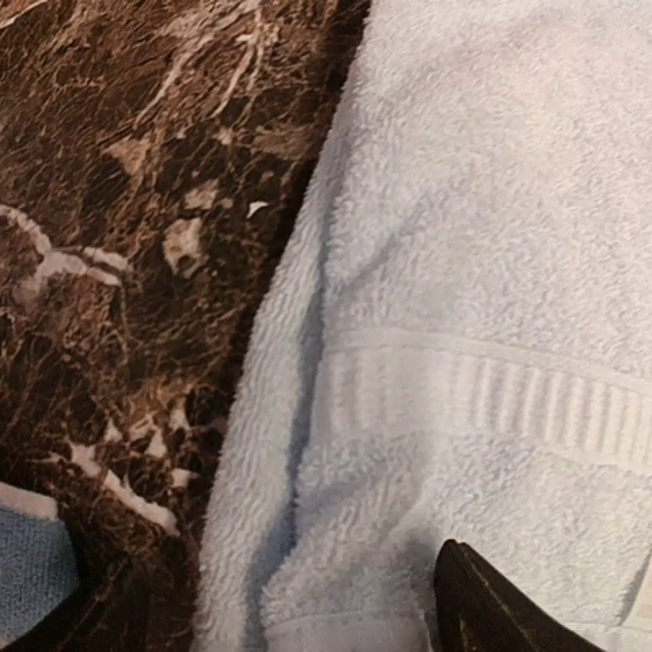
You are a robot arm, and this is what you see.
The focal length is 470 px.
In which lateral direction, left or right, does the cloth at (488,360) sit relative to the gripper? Hmm, right.
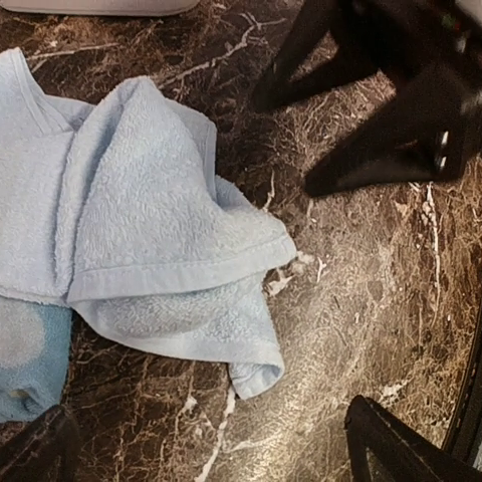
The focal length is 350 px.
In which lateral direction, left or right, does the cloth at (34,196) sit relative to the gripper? Hmm, left.
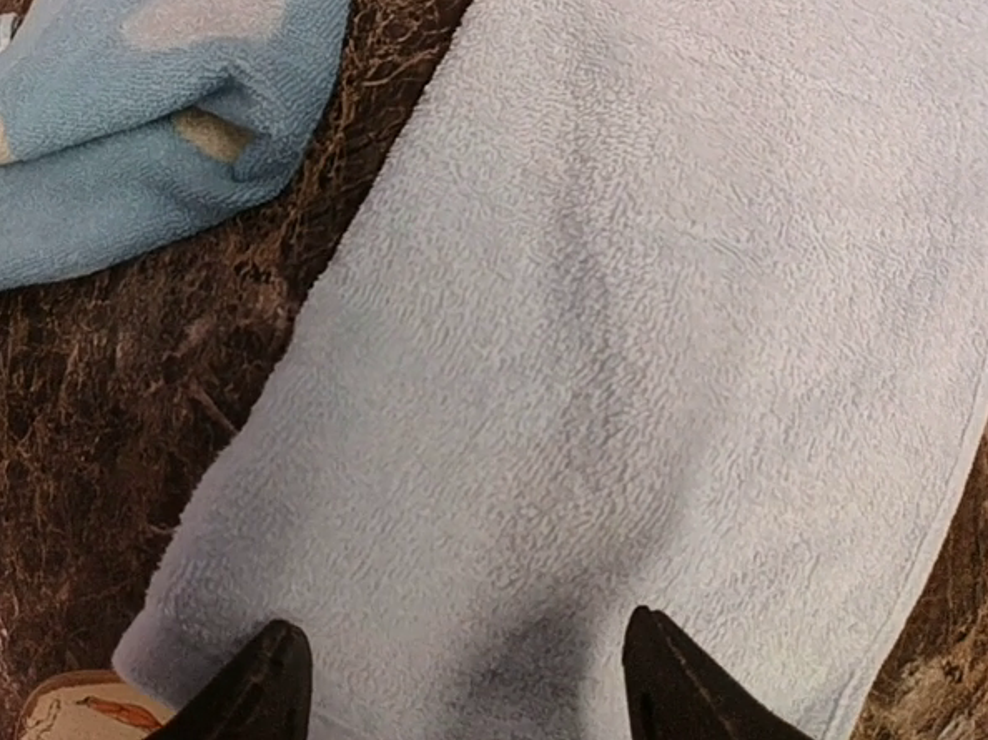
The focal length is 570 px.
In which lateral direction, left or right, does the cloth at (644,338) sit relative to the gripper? Hmm, right.
